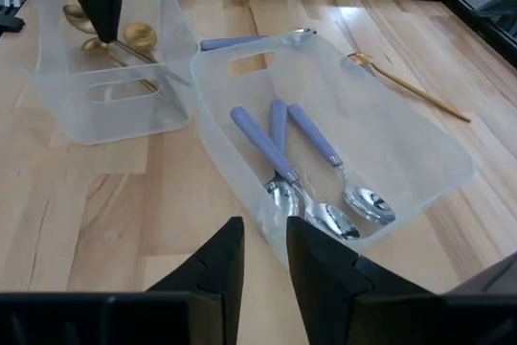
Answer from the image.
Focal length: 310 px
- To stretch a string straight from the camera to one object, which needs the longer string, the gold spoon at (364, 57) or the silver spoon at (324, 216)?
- the gold spoon
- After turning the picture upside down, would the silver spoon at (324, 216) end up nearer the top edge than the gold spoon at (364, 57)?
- yes
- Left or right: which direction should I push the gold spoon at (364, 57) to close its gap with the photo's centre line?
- left
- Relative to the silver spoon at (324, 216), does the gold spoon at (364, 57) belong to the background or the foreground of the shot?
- the background
